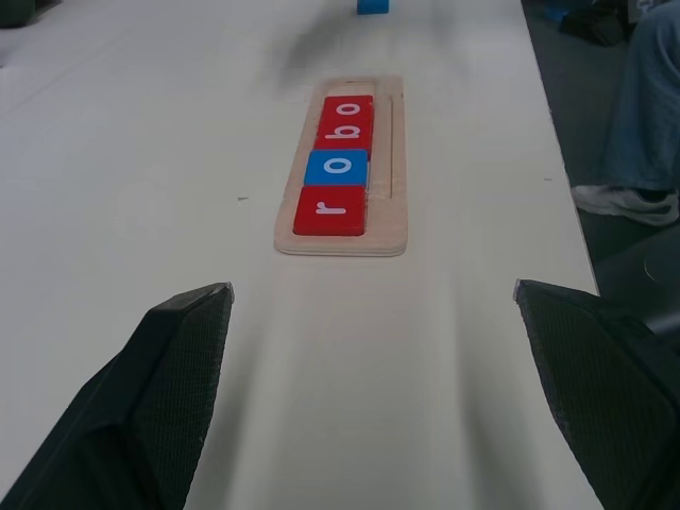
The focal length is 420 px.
<question>From the camera, how far is the tray at (395, 149)? Reply in plain English.</question>
<answer>That's 22.5 cm.</answer>
<question>From the camera, how far is point (472, 87)? Reply in plain English.</question>
<answer>That's 27.0 cm.</answer>
<question>From the camera, how far is point (478, 26)? Reply in plain English.</question>
<answer>That's 33.6 cm.</answer>
<question>From the camera, how far is point (481, 197)? Reply in plain English.</question>
<answer>That's 20.1 cm.</answer>
<question>From the camera, how far is point (593, 372)? Reply in plain English.</question>
<answer>That's 7.3 cm.</answer>
<question>From the camera, how far is point (12, 128)? Reply in plain English.</question>
<answer>That's 27.5 cm.</answer>
<question>What depth does the camera see point (539, 137) at? Reply in plain English.</question>
<answer>Maybe 23.1 cm.</answer>
<question>Can you estimate how far point (539, 137) is from the tray at (395, 149)? Reply in plain English.</question>
<answer>Straight line: 8.2 cm.</answer>
